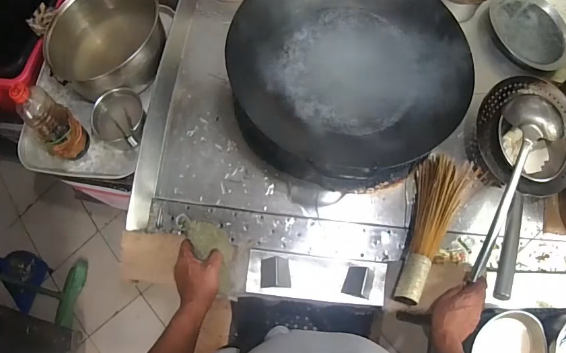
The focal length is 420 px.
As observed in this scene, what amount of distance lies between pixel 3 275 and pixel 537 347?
1.771 metres

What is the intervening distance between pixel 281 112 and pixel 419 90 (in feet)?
0.839

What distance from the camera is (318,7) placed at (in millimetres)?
758

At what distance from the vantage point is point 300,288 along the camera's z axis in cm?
71.5

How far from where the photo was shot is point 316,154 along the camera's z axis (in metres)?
0.627

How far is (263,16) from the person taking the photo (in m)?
0.713

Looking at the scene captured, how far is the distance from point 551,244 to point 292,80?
662 millimetres

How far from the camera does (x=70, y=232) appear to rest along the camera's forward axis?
144.7 centimetres

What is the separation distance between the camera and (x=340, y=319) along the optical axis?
4.494 ft

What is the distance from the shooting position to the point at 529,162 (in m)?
0.745

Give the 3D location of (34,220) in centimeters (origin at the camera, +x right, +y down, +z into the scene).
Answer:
(-102.6, 17.7, 147.1)

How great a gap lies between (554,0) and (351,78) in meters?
0.719

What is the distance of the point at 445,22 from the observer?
27.01 inches

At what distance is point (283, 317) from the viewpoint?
4.531ft

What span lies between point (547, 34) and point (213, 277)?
3.173 ft

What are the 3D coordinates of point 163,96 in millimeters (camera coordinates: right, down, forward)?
(-253, -167, 840)

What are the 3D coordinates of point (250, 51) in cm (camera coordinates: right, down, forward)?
(-5.8, -21.5, 69.0)

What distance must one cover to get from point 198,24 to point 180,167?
0.340 meters
